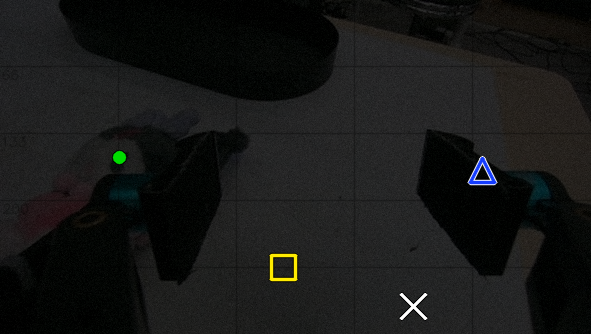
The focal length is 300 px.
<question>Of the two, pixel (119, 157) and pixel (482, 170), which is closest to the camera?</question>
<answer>pixel (482, 170)</answer>
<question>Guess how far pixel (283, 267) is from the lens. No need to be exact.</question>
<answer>175 mm</answer>
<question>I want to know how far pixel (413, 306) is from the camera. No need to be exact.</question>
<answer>166 mm</answer>
